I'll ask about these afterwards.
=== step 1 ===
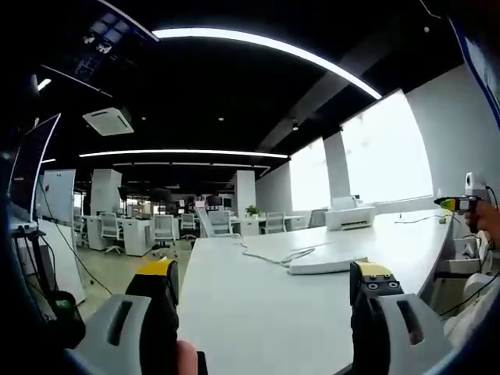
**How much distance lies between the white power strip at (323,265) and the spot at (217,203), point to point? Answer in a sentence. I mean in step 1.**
That's roughly 20.0 feet.

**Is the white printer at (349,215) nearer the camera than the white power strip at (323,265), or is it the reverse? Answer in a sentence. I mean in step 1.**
The white power strip sits closer.

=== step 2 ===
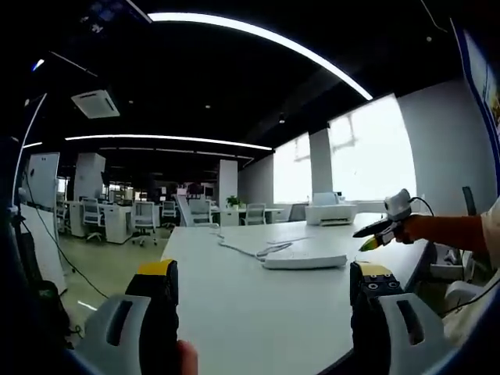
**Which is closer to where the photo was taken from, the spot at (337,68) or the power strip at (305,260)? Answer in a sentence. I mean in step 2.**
That would be the power strip at (305,260).

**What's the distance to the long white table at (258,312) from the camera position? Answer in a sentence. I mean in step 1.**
The depth is 0.8 feet.

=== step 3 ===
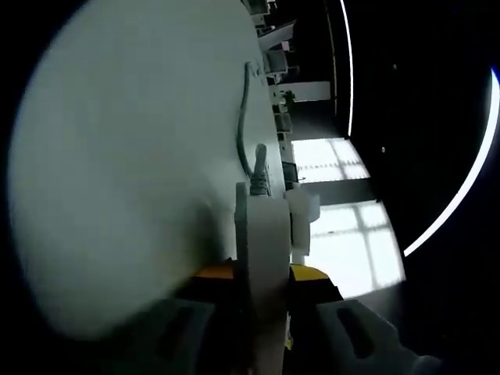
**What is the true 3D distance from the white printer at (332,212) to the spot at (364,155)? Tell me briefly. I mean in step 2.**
About 6.6 feet.

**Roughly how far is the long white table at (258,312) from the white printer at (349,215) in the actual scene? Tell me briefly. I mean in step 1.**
About 3.8 feet, straight-line.

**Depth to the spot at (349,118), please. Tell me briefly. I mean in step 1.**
Depth: 9.5 feet.

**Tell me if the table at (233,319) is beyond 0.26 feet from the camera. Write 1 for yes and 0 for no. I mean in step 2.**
1

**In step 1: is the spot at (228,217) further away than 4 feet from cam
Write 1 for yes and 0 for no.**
1

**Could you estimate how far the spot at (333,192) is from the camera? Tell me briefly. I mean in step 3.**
About 10.2 feet from the camera.

